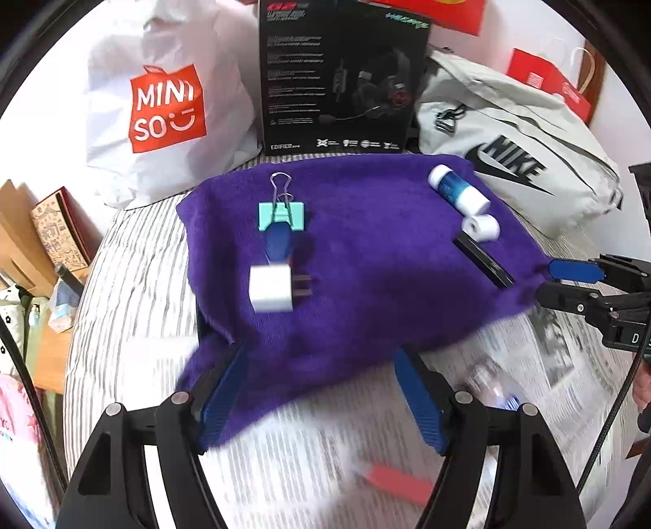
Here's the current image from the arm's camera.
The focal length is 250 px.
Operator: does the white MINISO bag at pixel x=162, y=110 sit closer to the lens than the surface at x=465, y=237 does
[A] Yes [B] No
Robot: [A] Yes
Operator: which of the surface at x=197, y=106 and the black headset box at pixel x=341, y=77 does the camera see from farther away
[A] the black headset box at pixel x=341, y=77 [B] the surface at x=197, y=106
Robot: [A] the black headset box at pixel x=341, y=77
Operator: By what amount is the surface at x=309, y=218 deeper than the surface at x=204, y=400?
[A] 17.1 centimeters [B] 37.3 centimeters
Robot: [A] 17.1 centimeters
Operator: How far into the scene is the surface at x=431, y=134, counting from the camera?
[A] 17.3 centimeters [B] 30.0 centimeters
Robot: [B] 30.0 centimeters
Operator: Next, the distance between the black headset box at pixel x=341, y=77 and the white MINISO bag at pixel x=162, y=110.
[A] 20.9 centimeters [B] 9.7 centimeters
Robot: [A] 20.9 centimeters
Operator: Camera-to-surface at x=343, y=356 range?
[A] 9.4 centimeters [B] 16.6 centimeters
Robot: [B] 16.6 centimeters
